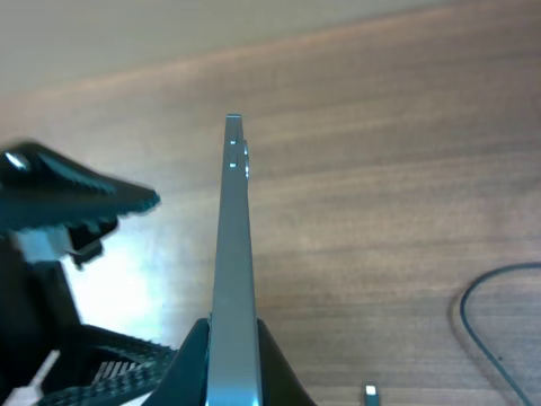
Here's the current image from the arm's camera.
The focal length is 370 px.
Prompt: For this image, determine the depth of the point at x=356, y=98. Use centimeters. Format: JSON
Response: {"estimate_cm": 49.0}

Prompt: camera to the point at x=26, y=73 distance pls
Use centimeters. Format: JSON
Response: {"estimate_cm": 56.3}

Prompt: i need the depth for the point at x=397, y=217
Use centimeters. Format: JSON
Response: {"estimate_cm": 42.0}

